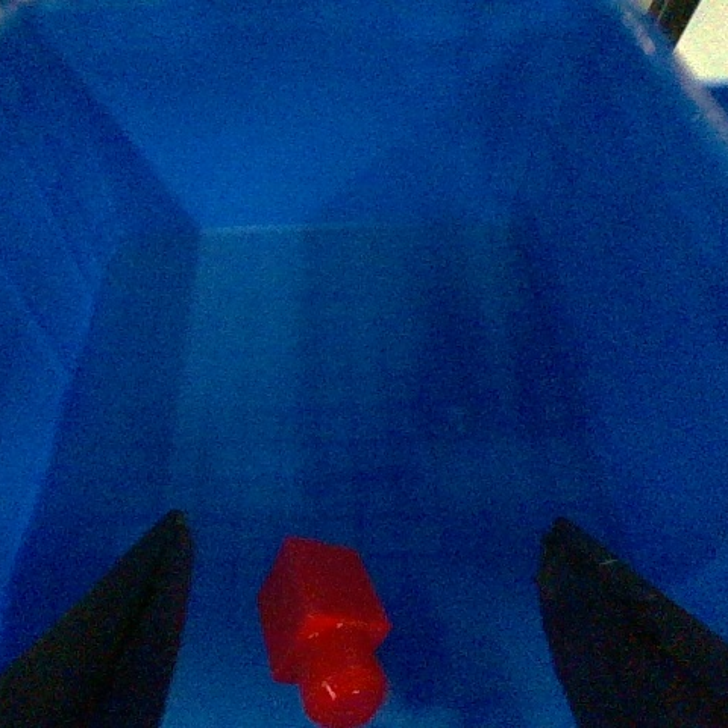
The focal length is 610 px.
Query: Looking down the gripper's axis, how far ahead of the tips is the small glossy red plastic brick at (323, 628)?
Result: 65 millimeters
